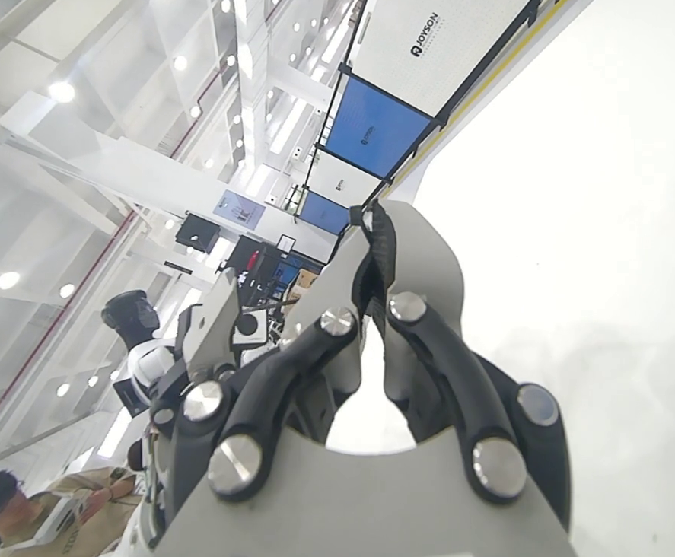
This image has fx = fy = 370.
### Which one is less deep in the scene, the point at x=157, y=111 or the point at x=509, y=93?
point at x=509, y=93

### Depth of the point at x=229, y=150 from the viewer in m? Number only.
6.23

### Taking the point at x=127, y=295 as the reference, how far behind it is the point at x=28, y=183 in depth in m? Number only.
2.76

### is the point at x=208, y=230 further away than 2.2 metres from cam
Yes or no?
Yes.

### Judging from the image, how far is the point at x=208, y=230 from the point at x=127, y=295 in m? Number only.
3.20

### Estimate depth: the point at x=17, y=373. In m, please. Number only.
5.47

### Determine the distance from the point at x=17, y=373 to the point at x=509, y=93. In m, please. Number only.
6.96

